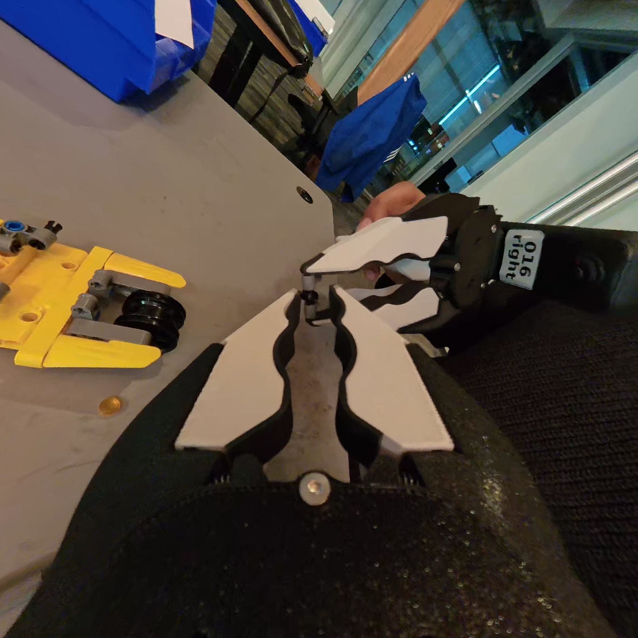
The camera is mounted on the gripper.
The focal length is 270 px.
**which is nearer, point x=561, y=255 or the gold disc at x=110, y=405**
gold disc at x=110, y=405

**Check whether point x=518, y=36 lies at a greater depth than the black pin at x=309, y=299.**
yes

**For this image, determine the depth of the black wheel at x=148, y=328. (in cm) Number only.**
13.6

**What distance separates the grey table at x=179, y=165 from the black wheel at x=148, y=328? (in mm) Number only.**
192

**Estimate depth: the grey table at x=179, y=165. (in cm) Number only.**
25.0

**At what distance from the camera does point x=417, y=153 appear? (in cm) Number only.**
425.1

